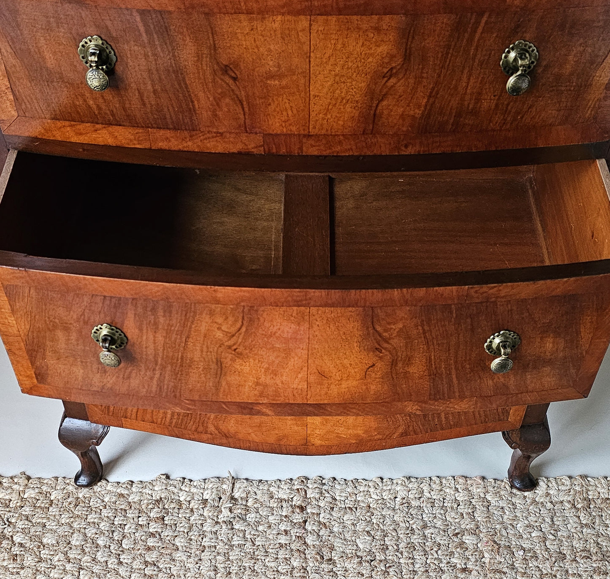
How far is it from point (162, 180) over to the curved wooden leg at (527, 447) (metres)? I'd say 0.64 m.
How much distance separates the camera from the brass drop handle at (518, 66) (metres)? Its depth is about 1.28 m.
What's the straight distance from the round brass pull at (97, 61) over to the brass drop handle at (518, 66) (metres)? Straight line: 0.48 m.
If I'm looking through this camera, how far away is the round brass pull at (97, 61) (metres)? Depth: 1.27 m.
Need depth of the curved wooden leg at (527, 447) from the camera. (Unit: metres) Close to 1.55 m.
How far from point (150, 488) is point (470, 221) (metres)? Just about 0.60 m.
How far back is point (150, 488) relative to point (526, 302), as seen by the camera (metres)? Just about 0.31 m.
